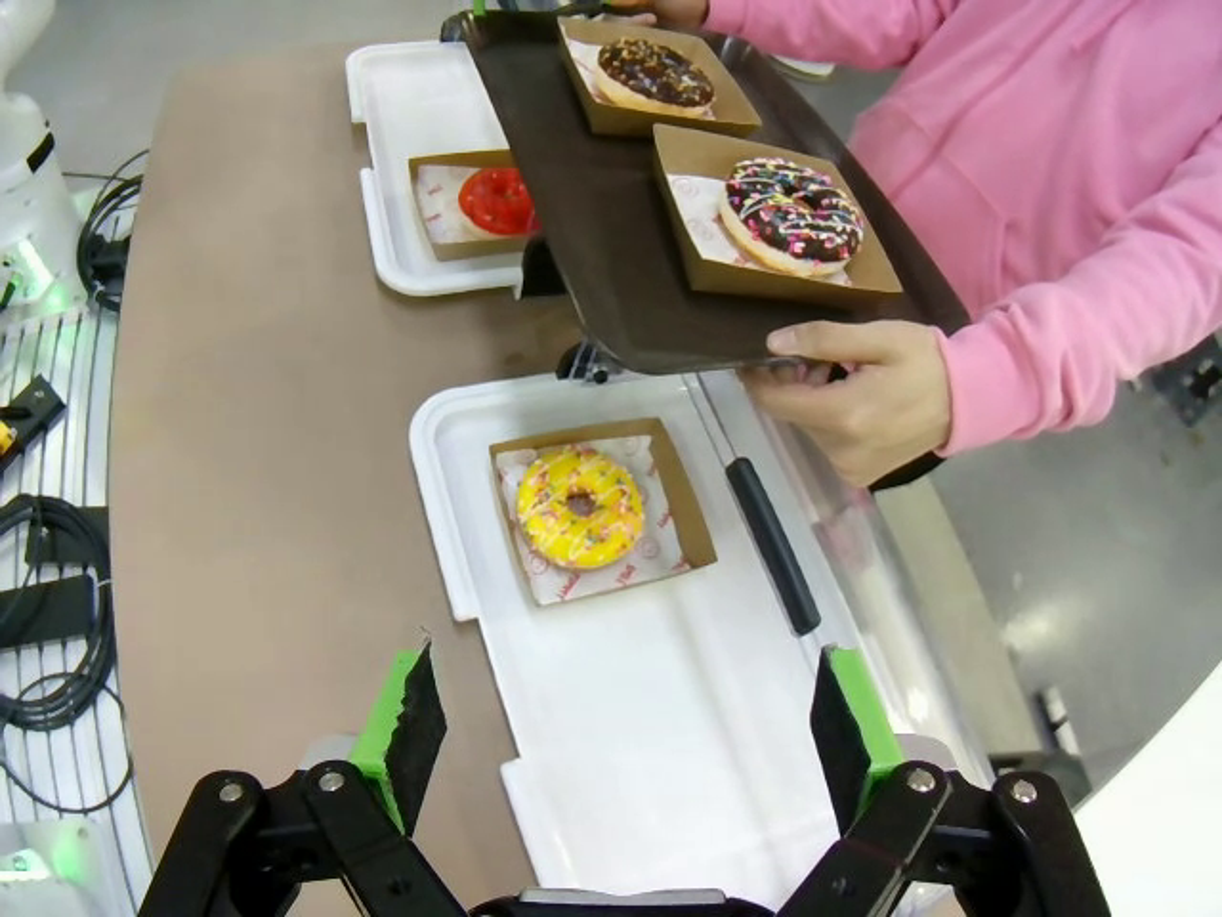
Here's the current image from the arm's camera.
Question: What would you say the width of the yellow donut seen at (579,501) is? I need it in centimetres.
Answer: Close to 9.2 cm.

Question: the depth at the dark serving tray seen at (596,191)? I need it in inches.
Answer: 16.0 in from the camera.

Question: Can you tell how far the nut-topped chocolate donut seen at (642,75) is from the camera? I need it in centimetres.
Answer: Maybe 43.7 cm.

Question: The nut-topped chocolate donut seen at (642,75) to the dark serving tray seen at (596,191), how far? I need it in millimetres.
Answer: Somewhere around 117 mm.

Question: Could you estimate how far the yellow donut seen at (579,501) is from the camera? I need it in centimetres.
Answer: It's roughly 49.9 cm from the lens.

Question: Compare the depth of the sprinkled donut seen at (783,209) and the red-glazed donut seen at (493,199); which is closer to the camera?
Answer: Looks like the sprinkled donut.

